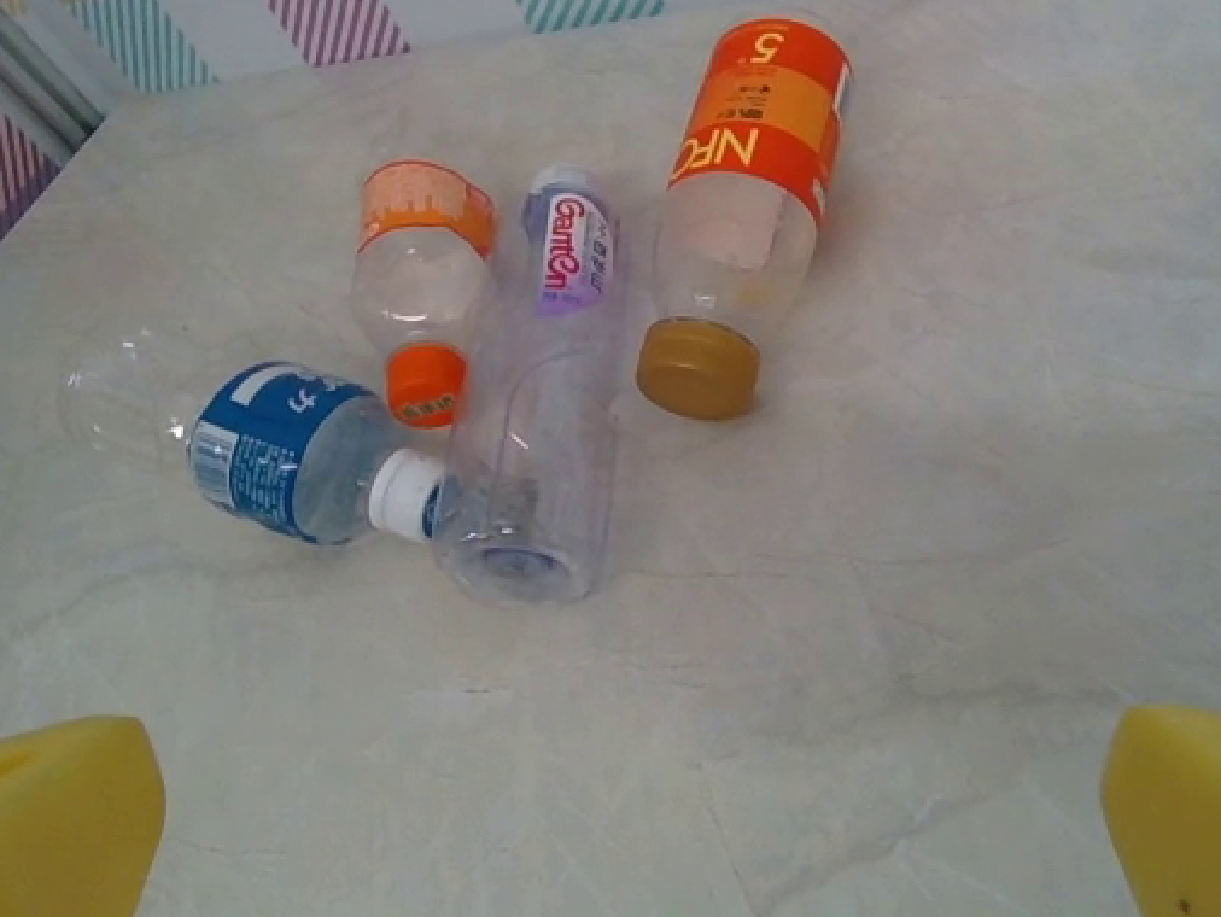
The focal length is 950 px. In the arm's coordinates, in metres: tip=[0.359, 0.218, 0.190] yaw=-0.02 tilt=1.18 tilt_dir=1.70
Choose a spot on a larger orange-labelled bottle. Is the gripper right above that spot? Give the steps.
Larger orange-labelled bottle: pixel (751, 184)
Where the gripper would land: below the image
Gap right in the image ≈ 0.005 m
Gap up in the image ≈ 0.238 m
Image right, in the arm's axes = (cos(yaw), sin(yaw)) = (cos(-0.02), sin(-0.02)) = (1.000, -0.020)
Image up, in the arm's axes = (-sin(yaw), cos(yaw)) = (0.020, 1.000)
Move = gap right × image right + gap up × image up = 0.005 × (1.000, -0.020) + 0.238 × (0.020, 1.000) = (0.010, 0.238) m
New position = tip + move = (0.359, 0.218) + (0.010, 0.238) = (0.369, 0.456) m
Distance to move = √(0.010² + 0.238²) = 0.238 m
Lined up (within 0.02 m)? 0.238 ≥ 0.02, so no
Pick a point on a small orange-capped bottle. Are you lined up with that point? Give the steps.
Small orange-capped bottle: pixel (423, 269)
Where the gripper would land: below the image
Gap right in the image ≈ -0.126 m
Gap up in the image ≈ 0.246 m
Image right, in the arm's axes = (cos(yaw), sin(yaw)) = (cos(-0.02), sin(-0.02)) = (1.000, -0.020)
Image up, in the arm's axes = (-sin(yaw), cos(yaw)) = (0.020, 1.000)
Move = gap right × image right + gap up × image up = -0.126 × (1.000, -0.020) + 0.246 × (0.020, 1.000) = (-0.121, 0.249) m
New position = tip + move = (0.359, 0.218) + (-0.121, 0.249) = (0.238, 0.467) m
Distance to move = √((-0.121)² + 0.249²) = 0.277 m
Lined up (within 0.02 m)? 0.277 ≥ 0.02, so no
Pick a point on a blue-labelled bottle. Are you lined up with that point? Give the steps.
Blue-labelled bottle: pixel (288, 454)
Where the gripper would land: below the image
Gap right in the image ≈ -0.166 m
Gap up in the image ≈ 0.165 m
Image right, in the arm's axes = (cos(yaw), sin(yaw)) = (cos(-0.02), sin(-0.02)) = (1.000, -0.020)
Image up, in the arm's axes = (-sin(yaw), cos(yaw)) = (0.020, 1.000)
Move = gap right × image right + gap up × image up = -0.166 × (1.000, -0.020) + 0.165 × (0.020, 1.000) = (-0.163, 0.168) m
New position = tip + move = (0.359, 0.218) + (-0.163, 0.168) = (0.196, 0.386) m
Distance to move = √((-0.163)² + 0.168²) = 0.234 m
Lined up (within 0.02 m)? 0.234 ≥ 0.02, so no
